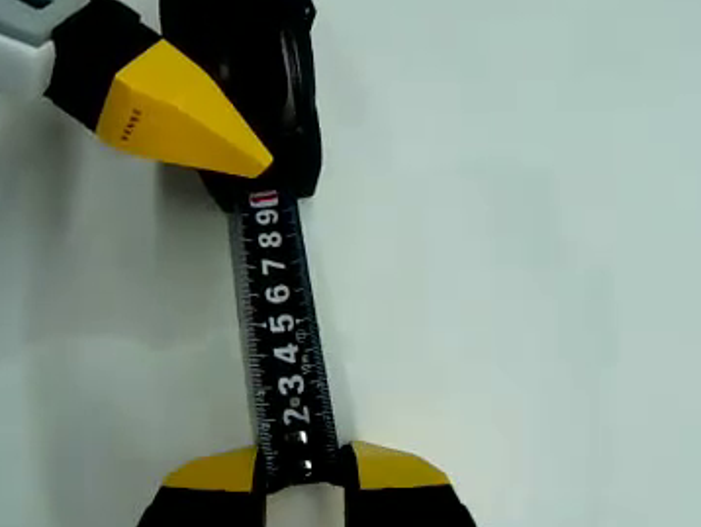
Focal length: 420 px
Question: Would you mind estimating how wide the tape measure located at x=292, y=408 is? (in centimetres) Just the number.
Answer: 2.3

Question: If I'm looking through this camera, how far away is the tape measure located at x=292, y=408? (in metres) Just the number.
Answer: 0.115

